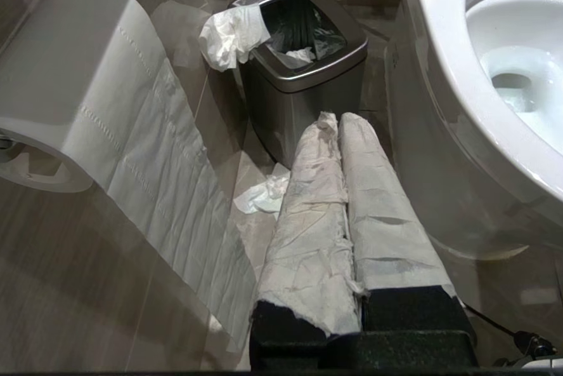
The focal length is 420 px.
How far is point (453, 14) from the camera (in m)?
0.51
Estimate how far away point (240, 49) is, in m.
0.66
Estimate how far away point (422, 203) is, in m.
0.80
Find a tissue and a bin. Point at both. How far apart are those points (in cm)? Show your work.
Tissue: at (233, 32), depth ~ 66.2 cm
Bin: at (292, 87), depth ~ 64.1 cm
Difference across the image ~ 13.2 cm
Depth difference = 66.2 - 64.1 = 2.1 cm
Distance = sqrt(difference across the image**2 + depth difference**2) = sqrt(13.2**2 + 2.1**2) = 13.4 cm
